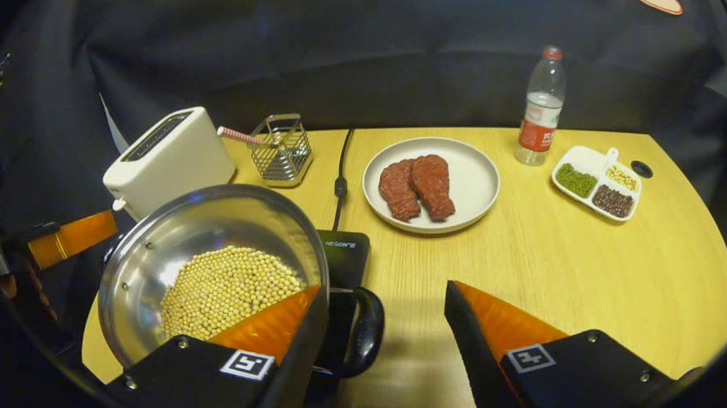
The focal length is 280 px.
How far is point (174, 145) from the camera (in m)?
0.317
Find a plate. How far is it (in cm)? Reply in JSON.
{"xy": [475, 177], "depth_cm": 43.1}
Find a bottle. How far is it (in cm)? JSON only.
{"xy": [547, 76], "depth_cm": 34.3}
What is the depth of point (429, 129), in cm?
57.1
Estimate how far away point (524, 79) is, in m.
0.470
